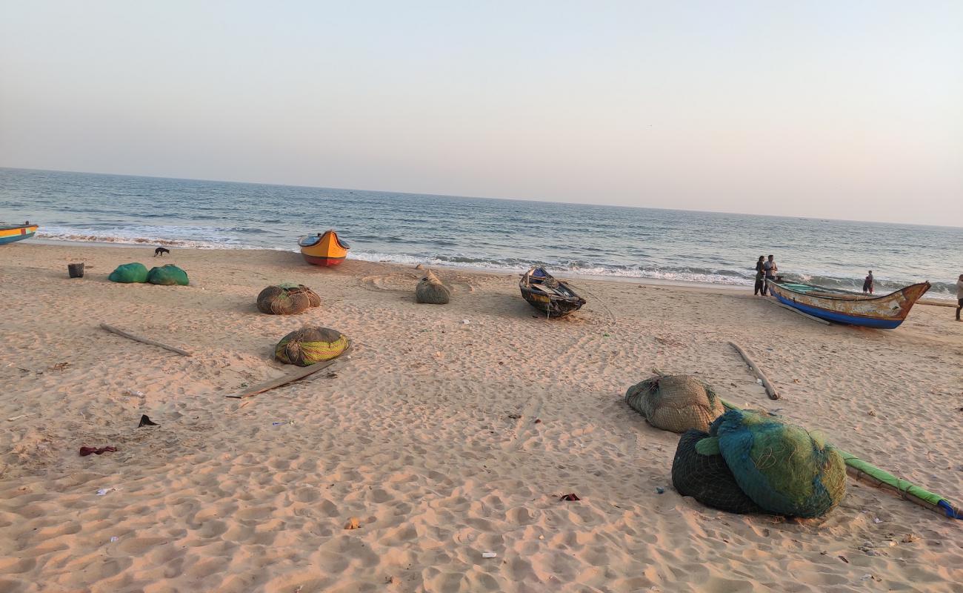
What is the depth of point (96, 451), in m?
4.70
